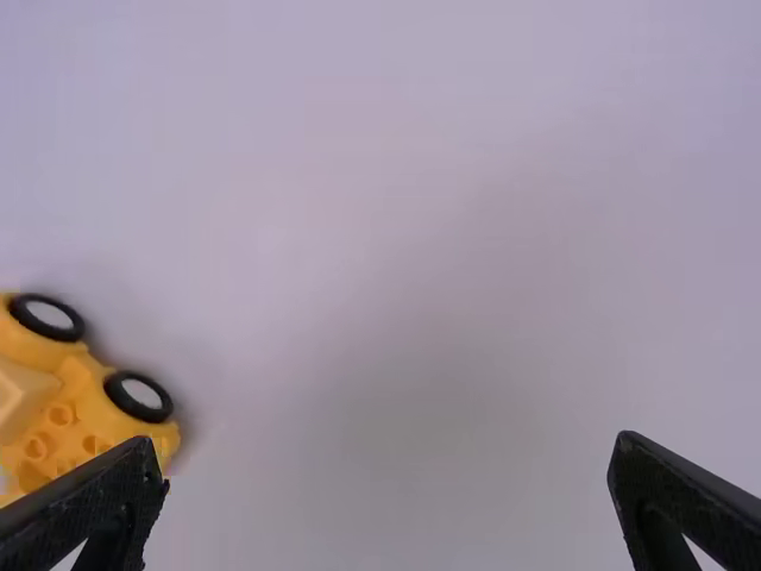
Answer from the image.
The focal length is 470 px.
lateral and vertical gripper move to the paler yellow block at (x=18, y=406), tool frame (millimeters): 125 to the left; 31 down
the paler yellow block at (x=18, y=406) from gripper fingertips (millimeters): 140
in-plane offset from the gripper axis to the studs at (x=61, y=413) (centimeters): 12.1 to the left; 4.4 down
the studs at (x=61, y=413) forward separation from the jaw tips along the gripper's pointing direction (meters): 0.065
